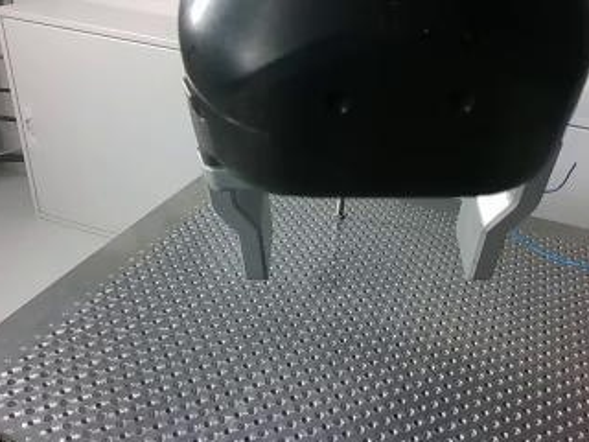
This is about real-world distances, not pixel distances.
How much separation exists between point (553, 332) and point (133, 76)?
4.666ft

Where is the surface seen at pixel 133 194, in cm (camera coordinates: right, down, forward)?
(-53.6, -8.8, 190.9)

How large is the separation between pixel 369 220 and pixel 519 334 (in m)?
0.296

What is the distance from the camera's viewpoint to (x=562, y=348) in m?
0.633

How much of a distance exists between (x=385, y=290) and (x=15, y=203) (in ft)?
6.129

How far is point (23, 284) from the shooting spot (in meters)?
1.770

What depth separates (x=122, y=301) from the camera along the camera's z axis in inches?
25.75

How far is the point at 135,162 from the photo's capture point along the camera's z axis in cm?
184.9

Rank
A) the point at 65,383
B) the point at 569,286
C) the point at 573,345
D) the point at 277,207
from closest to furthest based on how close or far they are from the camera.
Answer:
the point at 65,383 < the point at 573,345 < the point at 569,286 < the point at 277,207

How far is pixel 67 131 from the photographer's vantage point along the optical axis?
6.192 feet

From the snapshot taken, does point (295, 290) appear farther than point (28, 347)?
Yes

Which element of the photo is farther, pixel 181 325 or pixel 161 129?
pixel 161 129

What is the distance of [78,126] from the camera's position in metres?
1.863

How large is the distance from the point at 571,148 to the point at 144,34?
119.5 centimetres

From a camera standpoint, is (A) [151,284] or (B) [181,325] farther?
(A) [151,284]

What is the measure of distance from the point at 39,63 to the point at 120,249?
1306mm

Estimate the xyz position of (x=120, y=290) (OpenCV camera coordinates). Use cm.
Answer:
(-20.5, 8.2, 67.2)

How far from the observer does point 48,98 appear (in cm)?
185.2

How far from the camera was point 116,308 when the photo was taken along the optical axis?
25.30 inches

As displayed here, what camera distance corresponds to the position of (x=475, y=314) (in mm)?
677

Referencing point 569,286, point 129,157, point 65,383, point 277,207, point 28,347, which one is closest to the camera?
point 65,383

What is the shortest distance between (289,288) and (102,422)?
0.270m

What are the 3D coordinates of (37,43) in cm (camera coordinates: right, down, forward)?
(-77.8, -53.9, 177.1)
